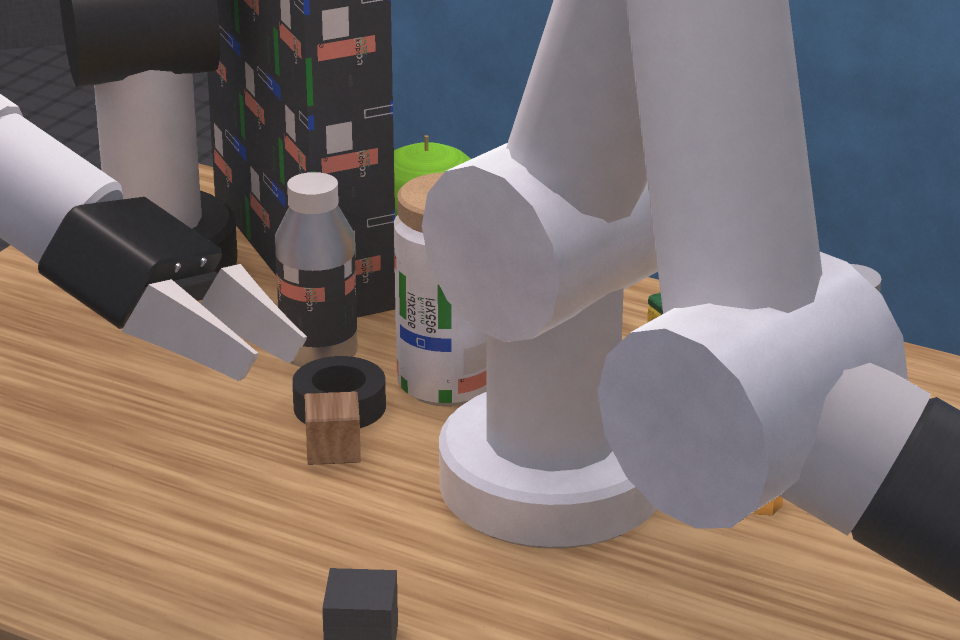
The z-distance from the camera to the block at (360, 605) is 1.16 meters.
The distance of the cube at (332, 428) from the block at (360, 605) is about 0.18 meters.
From the lens, the bottle at (317, 268) is about 1.40 meters away.
The camera is separated from the cube at (332, 428) by 1.32 meters.
